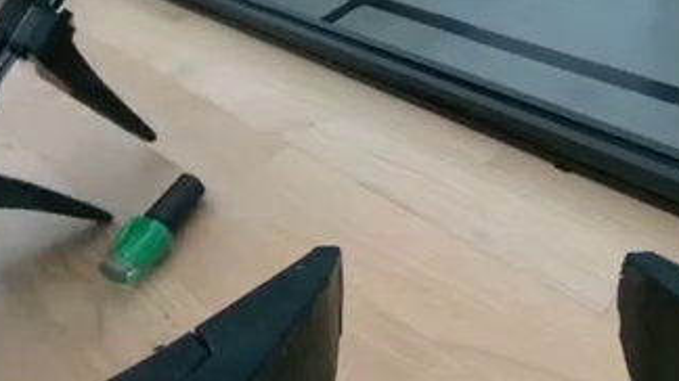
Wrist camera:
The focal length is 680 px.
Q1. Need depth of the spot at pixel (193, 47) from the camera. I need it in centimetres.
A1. About 49.7 centimetres.

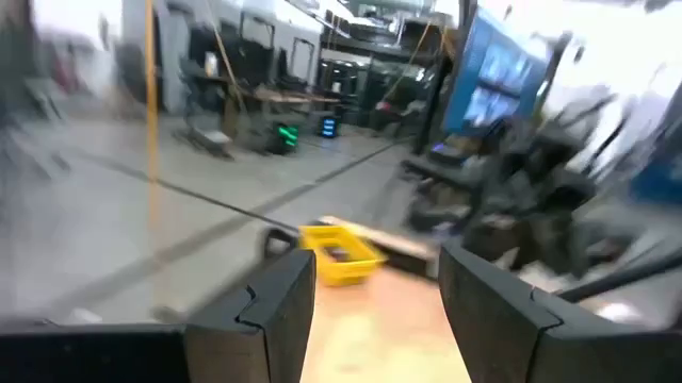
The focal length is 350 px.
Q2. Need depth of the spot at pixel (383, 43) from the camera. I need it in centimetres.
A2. About 553.3 centimetres.

